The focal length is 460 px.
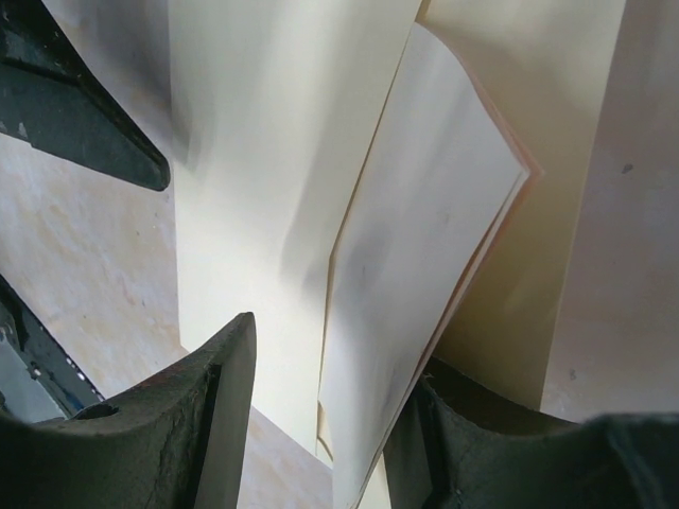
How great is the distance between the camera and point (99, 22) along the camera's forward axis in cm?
17.7

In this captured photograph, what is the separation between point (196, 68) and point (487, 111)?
0.10m

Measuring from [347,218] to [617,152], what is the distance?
0.07m

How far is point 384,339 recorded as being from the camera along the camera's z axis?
0.12m

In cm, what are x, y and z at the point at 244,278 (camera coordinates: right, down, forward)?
(-3.9, 1.0, 18.7)

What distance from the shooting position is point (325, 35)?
12.1 centimetres

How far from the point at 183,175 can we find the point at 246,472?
181 millimetres

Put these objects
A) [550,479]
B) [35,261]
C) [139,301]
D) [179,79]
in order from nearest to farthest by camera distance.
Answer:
[550,479] < [179,79] < [139,301] < [35,261]

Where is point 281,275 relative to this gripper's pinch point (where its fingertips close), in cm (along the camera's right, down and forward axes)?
(-1.3, -1.4, 2.3)

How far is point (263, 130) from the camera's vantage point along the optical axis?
14.8cm

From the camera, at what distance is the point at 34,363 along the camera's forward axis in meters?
0.46

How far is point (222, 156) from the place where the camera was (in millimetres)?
165

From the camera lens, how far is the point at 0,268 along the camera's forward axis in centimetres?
42.3

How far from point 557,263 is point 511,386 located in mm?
38

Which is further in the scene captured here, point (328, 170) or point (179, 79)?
point (179, 79)

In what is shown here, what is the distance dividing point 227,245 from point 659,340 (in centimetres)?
14.4

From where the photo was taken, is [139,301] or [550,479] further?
[139,301]

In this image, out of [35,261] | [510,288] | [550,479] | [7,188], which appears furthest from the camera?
[35,261]

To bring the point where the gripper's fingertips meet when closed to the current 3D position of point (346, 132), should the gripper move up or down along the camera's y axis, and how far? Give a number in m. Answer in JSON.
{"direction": "up", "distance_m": 0.056}

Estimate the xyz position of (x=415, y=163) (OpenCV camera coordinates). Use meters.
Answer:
(0.018, -0.022, 0.113)

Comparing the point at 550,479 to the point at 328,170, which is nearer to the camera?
the point at 550,479

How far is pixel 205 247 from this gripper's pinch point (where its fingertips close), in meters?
0.07

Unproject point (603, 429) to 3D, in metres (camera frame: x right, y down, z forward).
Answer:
(0.020, 0.013, 0.034)

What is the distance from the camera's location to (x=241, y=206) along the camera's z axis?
0.558ft

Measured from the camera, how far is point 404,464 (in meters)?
0.09

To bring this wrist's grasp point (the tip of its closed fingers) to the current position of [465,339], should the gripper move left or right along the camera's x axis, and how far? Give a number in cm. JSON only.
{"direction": "right", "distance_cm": 4.4}

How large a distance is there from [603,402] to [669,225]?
0.161ft
